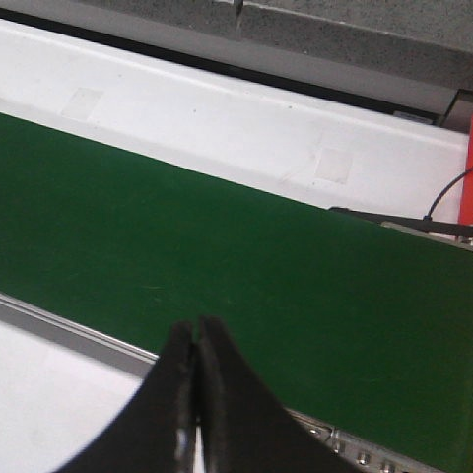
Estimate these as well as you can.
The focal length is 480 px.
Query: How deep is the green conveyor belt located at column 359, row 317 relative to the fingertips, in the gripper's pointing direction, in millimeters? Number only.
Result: 178
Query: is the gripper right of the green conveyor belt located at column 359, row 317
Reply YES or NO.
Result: NO.
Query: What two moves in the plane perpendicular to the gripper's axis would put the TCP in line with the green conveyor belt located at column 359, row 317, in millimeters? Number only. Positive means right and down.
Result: (103, 96)
